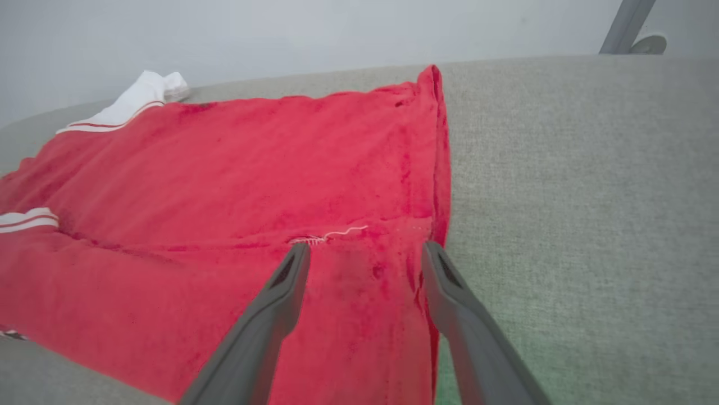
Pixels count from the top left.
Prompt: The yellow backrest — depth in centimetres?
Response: I don't see any yellow backrest in this image.

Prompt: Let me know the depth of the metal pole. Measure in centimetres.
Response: 32.5 cm

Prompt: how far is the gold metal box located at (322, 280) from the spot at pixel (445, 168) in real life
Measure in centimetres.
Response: There isn't a gold metal box in this view.

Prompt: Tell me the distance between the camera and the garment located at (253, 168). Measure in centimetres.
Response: 20.7 cm

